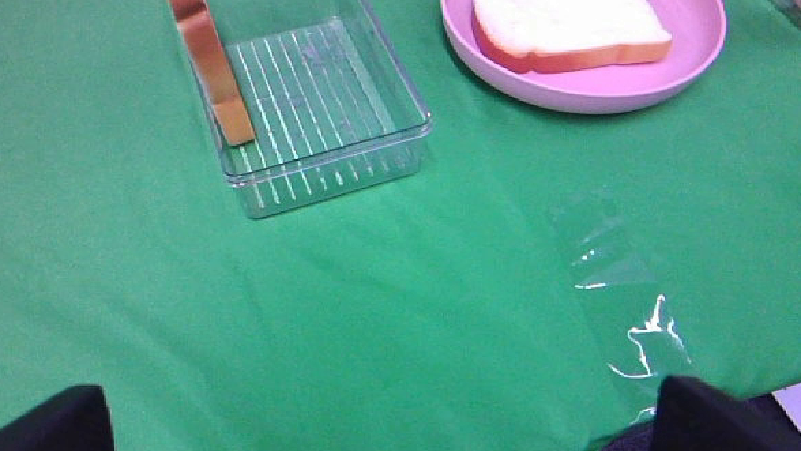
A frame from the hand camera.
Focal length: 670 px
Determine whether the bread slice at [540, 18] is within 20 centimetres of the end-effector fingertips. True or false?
false
